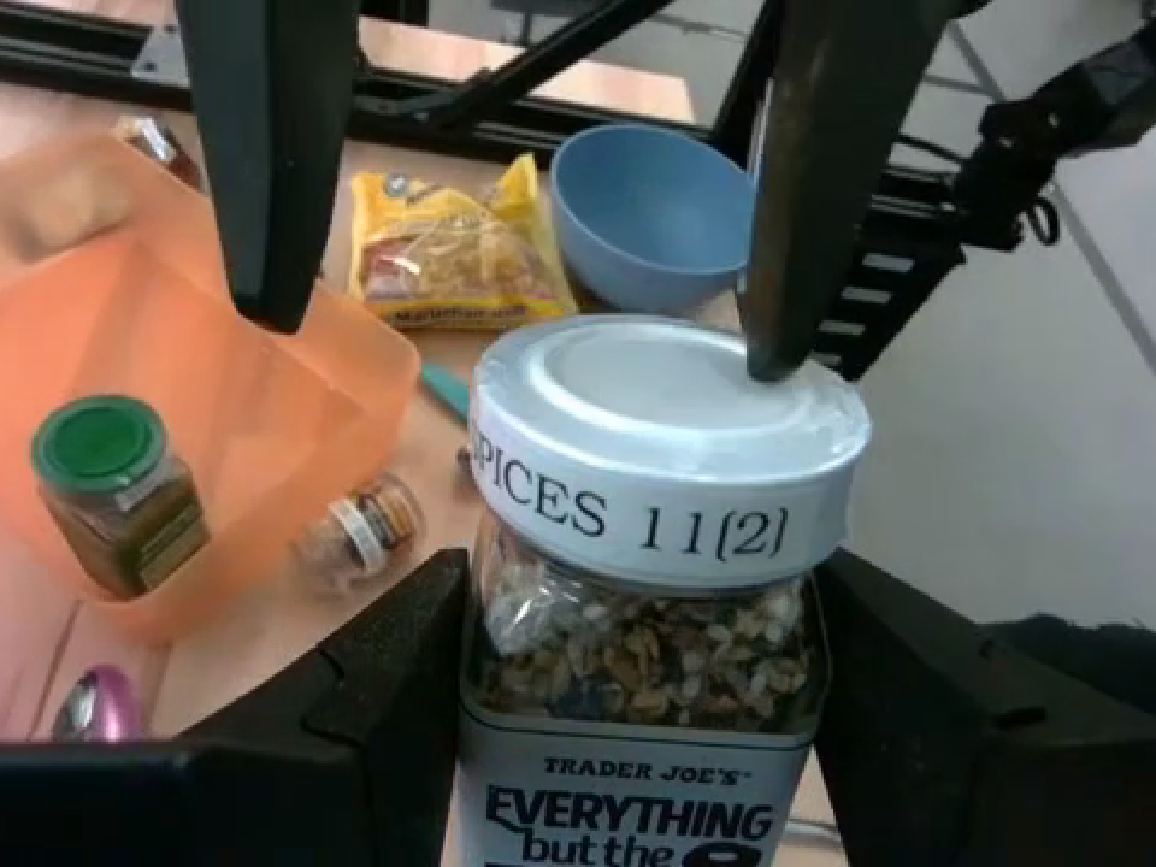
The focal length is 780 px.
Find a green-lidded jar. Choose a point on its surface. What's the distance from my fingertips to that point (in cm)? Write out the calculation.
Where the fingertips would meet: at (623, 576), depth ≈ 11.0 cm
Green-lidded jar: at (119, 492), depth ≈ 27.6 cm
Ahead = object depth - fingertip depth = 27.6 - 11.0 = 16.6 cm
Right of the fingertips ≈ -16.4 cm
Down from the fingertips ≈ 0.0 cm
Distance = √(ahead² + right² + down²) = √(16.6² + (-16.4)² + 0.0²) = 23.3 cm
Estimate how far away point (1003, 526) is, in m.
1.669
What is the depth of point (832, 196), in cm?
8.1
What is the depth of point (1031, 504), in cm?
172.3
